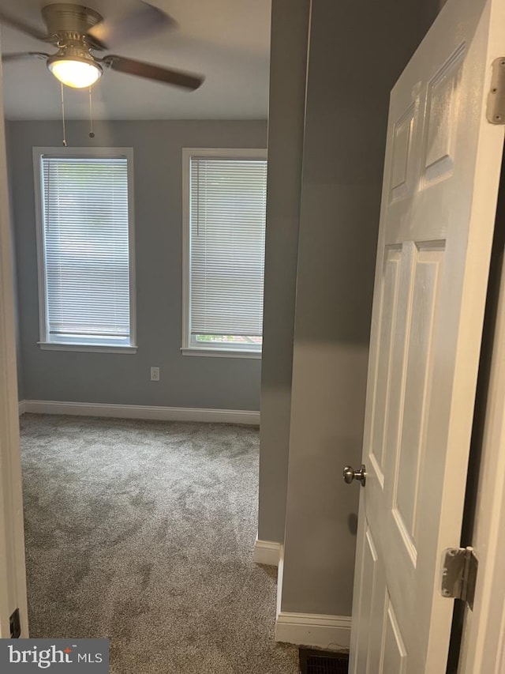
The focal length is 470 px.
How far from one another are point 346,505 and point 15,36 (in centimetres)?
276

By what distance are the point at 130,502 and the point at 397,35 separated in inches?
110

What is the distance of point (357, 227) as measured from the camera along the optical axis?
164 centimetres

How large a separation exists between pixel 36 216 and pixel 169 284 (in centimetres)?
135

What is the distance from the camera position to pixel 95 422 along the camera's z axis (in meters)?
4.39

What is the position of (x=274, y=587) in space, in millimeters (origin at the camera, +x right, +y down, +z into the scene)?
(109, 1207, 2291)

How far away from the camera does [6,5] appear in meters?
2.10

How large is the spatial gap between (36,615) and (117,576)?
391 millimetres

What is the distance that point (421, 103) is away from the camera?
3.18ft

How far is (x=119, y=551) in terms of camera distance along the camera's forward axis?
2.53 metres

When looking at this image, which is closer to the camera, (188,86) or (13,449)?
(13,449)

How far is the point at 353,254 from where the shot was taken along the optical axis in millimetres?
1656

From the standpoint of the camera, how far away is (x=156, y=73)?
2566mm

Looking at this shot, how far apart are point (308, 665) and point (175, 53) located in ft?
9.89

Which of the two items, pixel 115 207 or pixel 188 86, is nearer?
pixel 188 86

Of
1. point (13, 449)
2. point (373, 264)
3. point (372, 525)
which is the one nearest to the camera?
point (13, 449)

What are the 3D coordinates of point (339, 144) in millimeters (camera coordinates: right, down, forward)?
(294, -650, 1603)

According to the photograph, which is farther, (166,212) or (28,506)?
(166,212)

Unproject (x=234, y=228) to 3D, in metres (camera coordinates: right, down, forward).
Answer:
(-0.16, -0.95, 4.17)

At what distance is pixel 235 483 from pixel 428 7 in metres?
2.84

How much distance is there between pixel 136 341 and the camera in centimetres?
439

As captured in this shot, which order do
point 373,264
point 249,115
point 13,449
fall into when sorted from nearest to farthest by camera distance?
point 13,449 → point 373,264 → point 249,115

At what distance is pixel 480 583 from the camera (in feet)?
2.36
